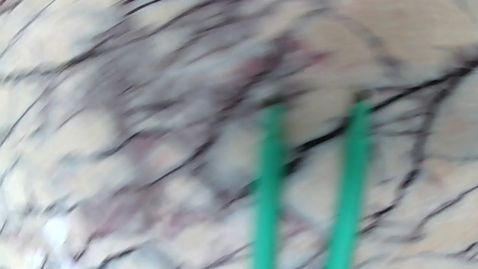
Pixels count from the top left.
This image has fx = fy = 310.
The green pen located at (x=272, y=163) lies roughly 7.9 centimeters from the fingertips.
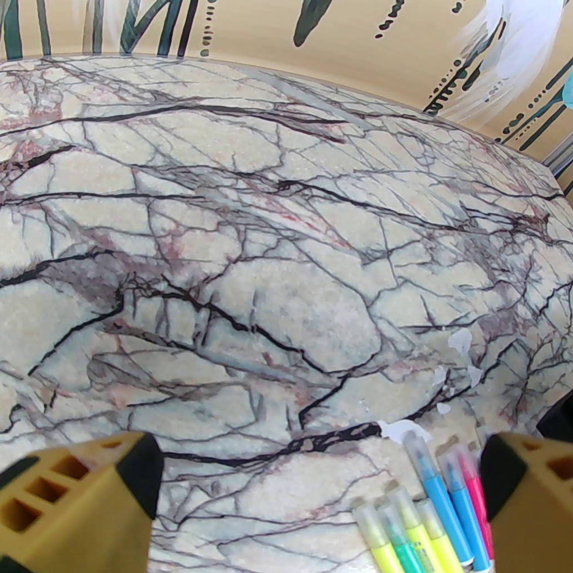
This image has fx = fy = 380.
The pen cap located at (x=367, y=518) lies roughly 17.7 centimeters from the fingertips.
